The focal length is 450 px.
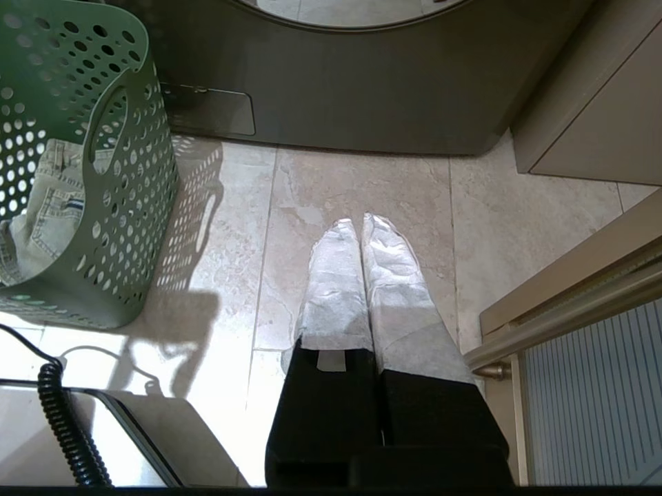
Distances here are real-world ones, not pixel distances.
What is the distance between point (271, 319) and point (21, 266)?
0.380 meters

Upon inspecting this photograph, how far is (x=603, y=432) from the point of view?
1.406ft

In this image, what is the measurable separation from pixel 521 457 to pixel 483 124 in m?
0.511

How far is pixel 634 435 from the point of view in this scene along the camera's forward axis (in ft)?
1.278

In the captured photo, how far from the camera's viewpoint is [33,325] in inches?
26.59

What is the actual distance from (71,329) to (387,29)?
0.637 m

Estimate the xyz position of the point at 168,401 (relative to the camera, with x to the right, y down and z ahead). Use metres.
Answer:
(-0.241, 0.228, 0.650)

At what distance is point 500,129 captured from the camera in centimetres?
77.5

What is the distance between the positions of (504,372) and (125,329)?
57.1 centimetres

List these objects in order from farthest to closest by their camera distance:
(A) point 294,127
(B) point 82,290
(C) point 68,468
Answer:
(A) point 294,127, (B) point 82,290, (C) point 68,468

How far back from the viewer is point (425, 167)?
84.3cm

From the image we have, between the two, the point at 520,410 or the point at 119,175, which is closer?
the point at 119,175

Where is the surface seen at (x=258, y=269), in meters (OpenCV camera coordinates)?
(-0.123, 0.035, 0.742)

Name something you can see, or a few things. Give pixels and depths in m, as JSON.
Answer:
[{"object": "metal threshold", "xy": [603, 289], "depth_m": 0.341}]

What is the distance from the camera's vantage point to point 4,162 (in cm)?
64.0

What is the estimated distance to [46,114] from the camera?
0.689 meters

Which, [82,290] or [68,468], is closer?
[68,468]

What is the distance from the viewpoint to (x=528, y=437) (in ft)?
1.840
